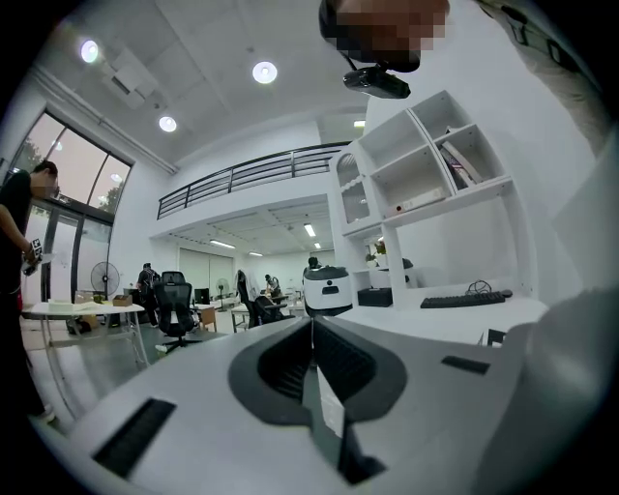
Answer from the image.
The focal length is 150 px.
[request] Of the spot at (223, 200) and the spot at (435, 313), which is a longer way from the camera?
[reply] The spot at (223, 200).
[request] Taking depth into account, what's the distance between the spot at (258, 267) and the spot at (273, 272), in feet?
[reply] 2.1 ft.
[request] The spot at (330, 123) or the spot at (273, 272): which one is nearer the camera?
[reply] The spot at (330, 123).
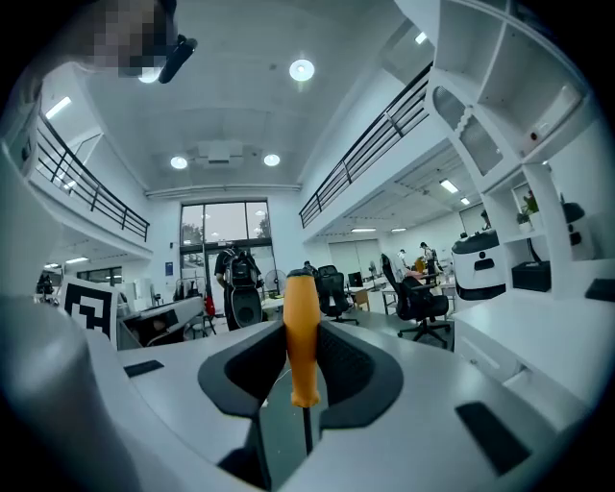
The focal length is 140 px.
[request] Of the spot at (177, 219) and the spot at (422, 300), which is a longer way from the camera?
[reply] The spot at (177, 219).
[request] Taking depth into account, what's the distance between the spot at (258, 226) and the spot at (348, 158), in feet?
[reply] 12.5 ft.
[request] The spot at (404, 298) or the spot at (319, 224): which one is nearer the camera?
[reply] The spot at (404, 298).
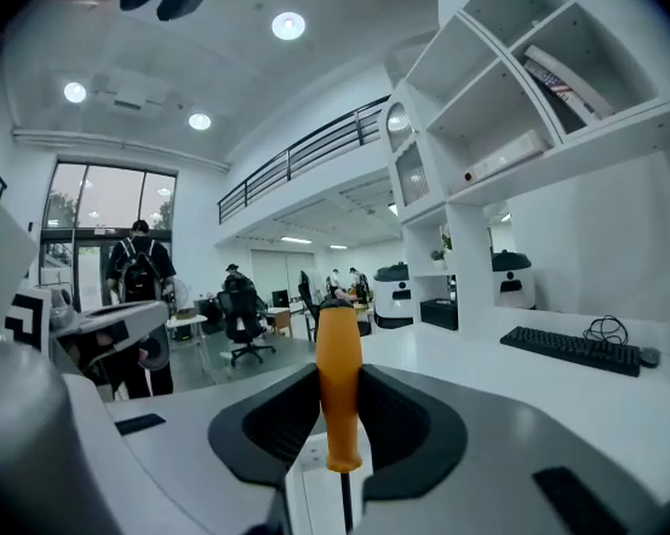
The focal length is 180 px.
[request] Of the spot at (195, 184) and the spot at (474, 289), which is a longer way from the camera?
[reply] The spot at (195, 184).
[request] Taking depth into account, what's the distance between the spot at (286, 245) and the spot at (309, 233), in feet?
[reply] 3.9 ft.
[request] The spot at (373, 159) or the spot at (410, 308): which one is nearer the camera?
[reply] The spot at (410, 308).
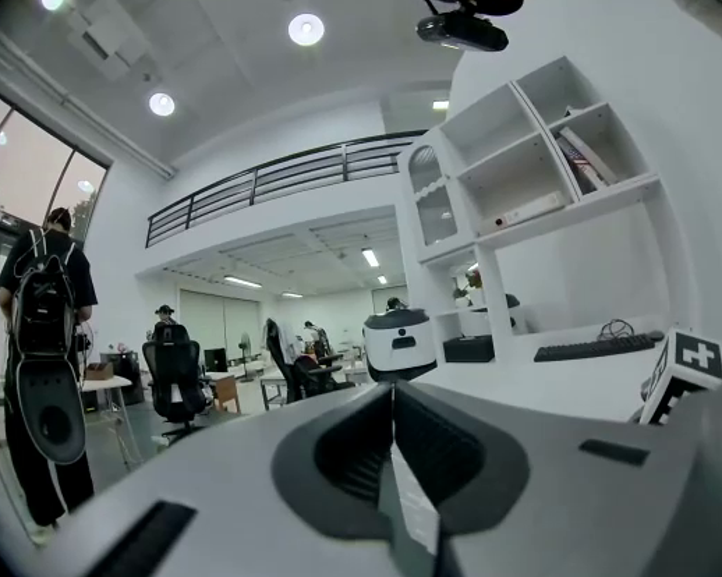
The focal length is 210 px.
[request] Taking depth into account, what's the distance between the spot at (339, 141) and the spot at (216, 188), in feet?
[reply] 7.7 ft.
